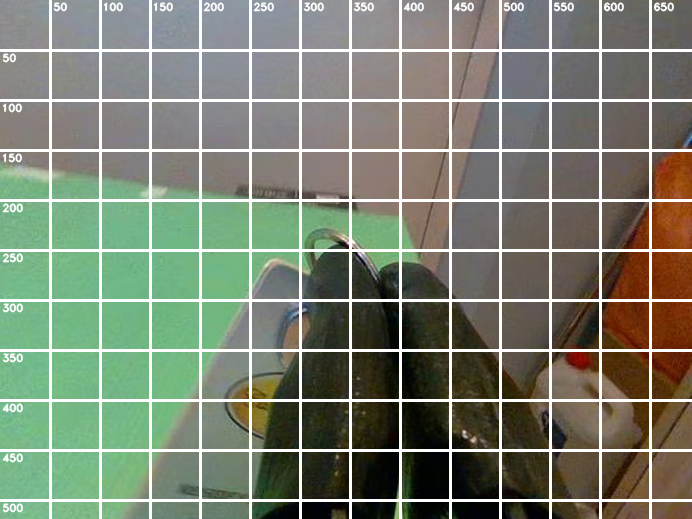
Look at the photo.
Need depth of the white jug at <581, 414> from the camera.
29.1 inches

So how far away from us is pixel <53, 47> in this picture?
22.8 inches

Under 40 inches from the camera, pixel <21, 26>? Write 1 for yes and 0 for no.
1

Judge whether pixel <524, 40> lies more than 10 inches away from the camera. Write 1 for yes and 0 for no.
1

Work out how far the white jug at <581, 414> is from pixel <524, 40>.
21.7 inches

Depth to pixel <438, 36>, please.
25.7 inches

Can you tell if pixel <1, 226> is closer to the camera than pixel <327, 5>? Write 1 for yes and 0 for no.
1

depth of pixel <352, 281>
3.2 inches

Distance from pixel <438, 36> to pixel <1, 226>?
21.9 inches

